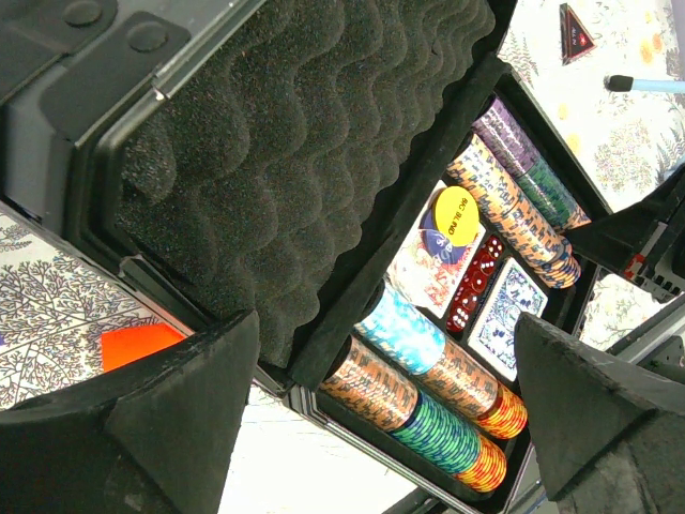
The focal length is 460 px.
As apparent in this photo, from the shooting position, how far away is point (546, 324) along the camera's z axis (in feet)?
0.397

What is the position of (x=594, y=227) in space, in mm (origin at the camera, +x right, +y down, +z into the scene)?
(221, -26, 382)

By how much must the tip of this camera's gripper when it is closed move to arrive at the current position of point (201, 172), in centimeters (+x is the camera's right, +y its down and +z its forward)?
(-5.9, -4.8, 1.0)

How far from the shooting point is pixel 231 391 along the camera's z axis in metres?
0.128

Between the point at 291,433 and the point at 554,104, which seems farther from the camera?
the point at 554,104

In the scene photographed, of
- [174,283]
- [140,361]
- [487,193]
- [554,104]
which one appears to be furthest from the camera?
[554,104]

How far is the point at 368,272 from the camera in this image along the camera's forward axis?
0.947ft

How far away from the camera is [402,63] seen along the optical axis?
9.93 inches

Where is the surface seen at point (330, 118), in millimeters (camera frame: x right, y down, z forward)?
(-5, -61, 205)

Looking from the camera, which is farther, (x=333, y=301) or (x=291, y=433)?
(x=291, y=433)

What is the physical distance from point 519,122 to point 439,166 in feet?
0.401

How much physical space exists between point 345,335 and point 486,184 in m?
0.180

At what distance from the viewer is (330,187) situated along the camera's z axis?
229mm

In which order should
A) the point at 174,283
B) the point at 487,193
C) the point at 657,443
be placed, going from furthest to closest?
the point at 487,193 > the point at 174,283 > the point at 657,443

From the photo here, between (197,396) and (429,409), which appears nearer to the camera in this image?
(197,396)

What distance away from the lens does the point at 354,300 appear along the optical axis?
27.9 cm

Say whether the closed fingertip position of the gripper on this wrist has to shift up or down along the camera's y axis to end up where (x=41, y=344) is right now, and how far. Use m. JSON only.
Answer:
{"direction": "down", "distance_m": 0.025}

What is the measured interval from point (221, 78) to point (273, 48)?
28mm

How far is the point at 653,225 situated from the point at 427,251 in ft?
0.573

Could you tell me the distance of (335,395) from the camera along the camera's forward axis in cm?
28.9

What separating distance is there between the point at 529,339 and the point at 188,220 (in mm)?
117

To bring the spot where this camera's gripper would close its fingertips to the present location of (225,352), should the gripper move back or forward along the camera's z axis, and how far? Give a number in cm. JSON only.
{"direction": "back", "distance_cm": 2.6}

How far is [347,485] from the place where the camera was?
333 millimetres

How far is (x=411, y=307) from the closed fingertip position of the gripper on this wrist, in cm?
17.2

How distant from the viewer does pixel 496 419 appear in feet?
1.157

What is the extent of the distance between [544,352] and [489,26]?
0.991ft

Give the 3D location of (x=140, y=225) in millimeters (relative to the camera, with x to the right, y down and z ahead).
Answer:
(-62, -10, 148)
